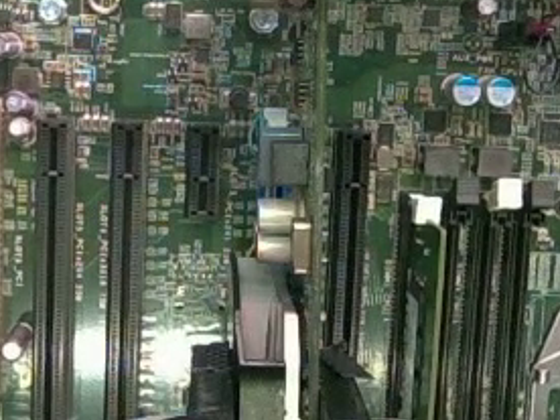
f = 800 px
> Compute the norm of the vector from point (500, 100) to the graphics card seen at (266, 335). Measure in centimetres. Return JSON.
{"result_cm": 11.0}
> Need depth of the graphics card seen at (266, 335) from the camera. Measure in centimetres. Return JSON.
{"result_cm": 14.6}
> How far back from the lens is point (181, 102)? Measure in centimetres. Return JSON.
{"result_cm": 22.0}
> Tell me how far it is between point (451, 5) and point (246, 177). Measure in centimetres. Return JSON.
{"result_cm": 7.5}
